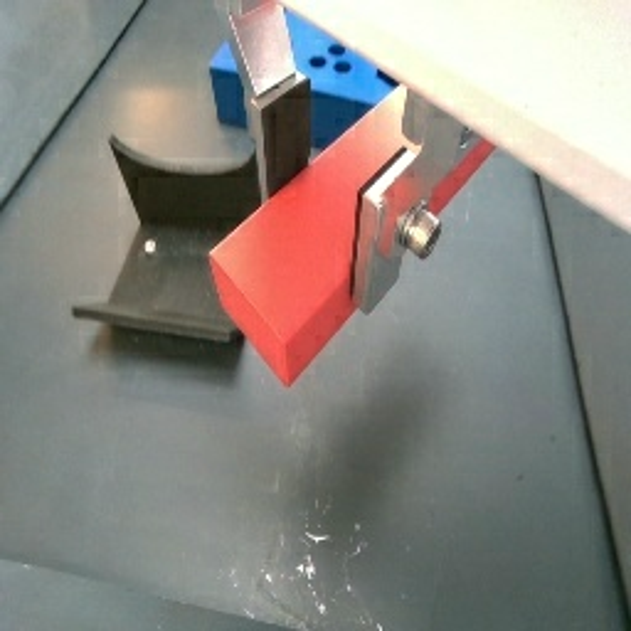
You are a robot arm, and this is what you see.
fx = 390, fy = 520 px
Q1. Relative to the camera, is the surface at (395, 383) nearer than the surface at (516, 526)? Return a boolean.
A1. False

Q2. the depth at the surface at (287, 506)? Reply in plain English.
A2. Somewhere near 24.9 cm.

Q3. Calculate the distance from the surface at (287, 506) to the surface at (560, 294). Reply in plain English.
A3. I'd say 25.5 cm.

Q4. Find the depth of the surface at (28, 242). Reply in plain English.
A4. Maybe 36.1 cm.

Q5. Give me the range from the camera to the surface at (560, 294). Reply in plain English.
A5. I'd say 31.5 cm.

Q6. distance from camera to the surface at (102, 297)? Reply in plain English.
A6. Roughly 32.9 cm from the viewpoint.

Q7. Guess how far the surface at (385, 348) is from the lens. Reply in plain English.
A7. 29.9 cm or so.

